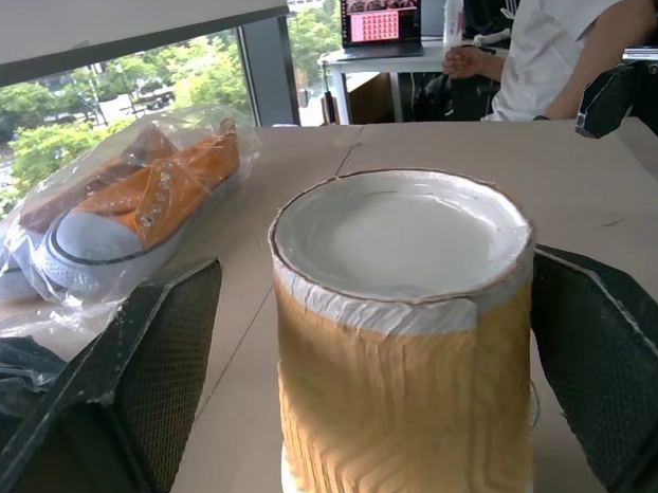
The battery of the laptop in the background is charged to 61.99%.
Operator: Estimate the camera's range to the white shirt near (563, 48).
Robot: 94.4 centimeters
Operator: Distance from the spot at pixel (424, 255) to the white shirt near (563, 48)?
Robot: 110.6 centimeters
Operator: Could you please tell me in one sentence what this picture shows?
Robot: A tan, ridged cylindrical object with a white recessed top stands between two dark gripper jaws, with an orange and white shoe in a clear plastic bag to the left.
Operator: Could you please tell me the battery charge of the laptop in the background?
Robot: The laptop's battery is charged to 61.99%.
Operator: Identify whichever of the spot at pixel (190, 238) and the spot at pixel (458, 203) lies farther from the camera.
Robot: the spot at pixel (190, 238)
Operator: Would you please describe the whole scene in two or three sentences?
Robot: A ridged, tan cylinder with a white top sits on a beige surface between two dark, mesh-textured gripper jaws. To its left is orange and white footwear in a clear plastic bag, beside windows looking out on green trees. In the background, a person in a white top is near another table.
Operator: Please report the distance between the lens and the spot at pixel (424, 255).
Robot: 8.0 centimeters
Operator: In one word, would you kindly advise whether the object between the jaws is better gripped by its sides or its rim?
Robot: Sides
